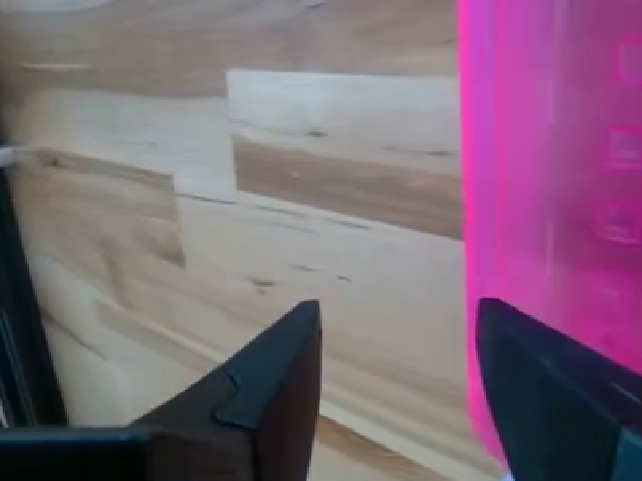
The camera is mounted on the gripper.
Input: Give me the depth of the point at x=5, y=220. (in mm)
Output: 353
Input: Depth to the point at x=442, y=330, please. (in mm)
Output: 159
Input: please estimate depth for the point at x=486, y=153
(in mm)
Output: 130
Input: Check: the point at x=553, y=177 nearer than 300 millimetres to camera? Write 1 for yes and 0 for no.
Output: 1
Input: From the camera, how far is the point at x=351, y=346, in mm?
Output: 188
